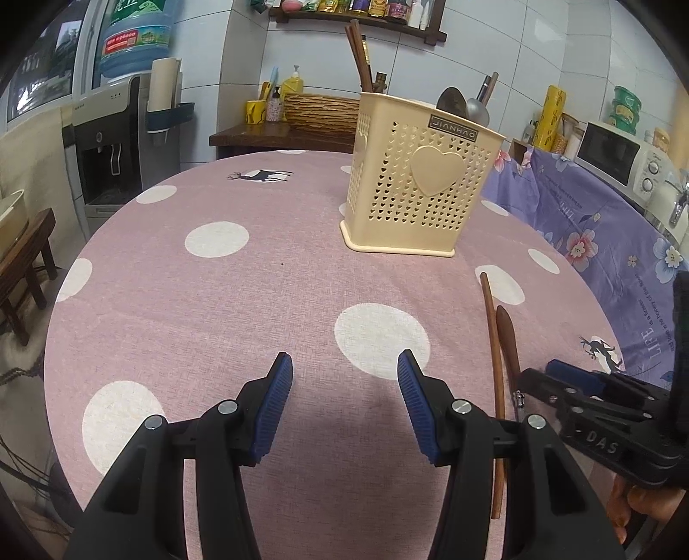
The depth at the point at 413,280 is 0.249m.
Of the cream perforated utensil holder seen at 420,190 and the point at 257,302, the one sitting further away is the cream perforated utensil holder seen at 420,190.
The depth of the basket seen at 319,112 is 0.688m.
The z-distance from the camera to the brown chopstick seen at 494,358 is 0.187m.
Of the point at 493,210 and the round table seen at 215,310, the more remote from the camera is the point at 493,210.
Of the two, the point at 432,120 and the point at 159,398, the farther is the point at 432,120.
The z-distance from the camera to the wooden-handled spoon seen at 507,340 is 0.196m.
Looking through the camera, the point at 344,330 is about 0.191m away.
